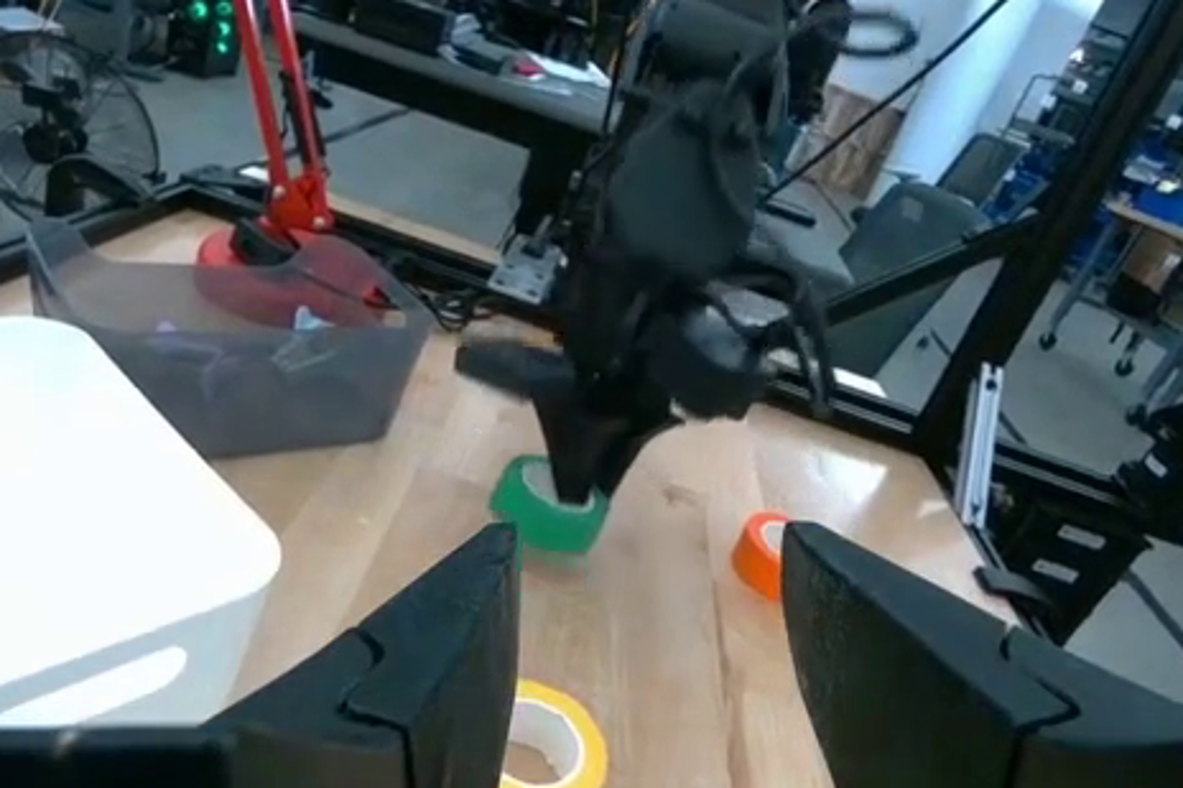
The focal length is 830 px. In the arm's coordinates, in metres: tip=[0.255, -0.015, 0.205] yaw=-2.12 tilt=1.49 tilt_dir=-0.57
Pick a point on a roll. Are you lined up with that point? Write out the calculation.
Roll: at (554, 511)
Going straight down, the gripper lands: below the picture
Offset right in the picture: about 0.036 m
Offset up in the picture: about 0.294 m
Picture right, in the arm's axes = (cos(yaw), sin(yaw)) = (cos(-2.12), sin(-2.12)) = (-0.522, -0.853)
Picture up, in the arm's axes = (-sin(yaw), cos(yaw)) = (0.853, -0.522)
Move = offset right * picture right + offset up * picture up = 0.036 * (-0.522, -0.853) + 0.294 * (0.853, -0.522) = (0.232, -0.184) m
Target = tip + move = (0.255, -0.015) + (0.232, -0.184) = (0.487, -0.199) m
Distance to move = sqrt(0.232^2 + (-0.184)^2) = 0.296 m
Lined up (within 0.02 m)? 0.296 >= 0.02, so no
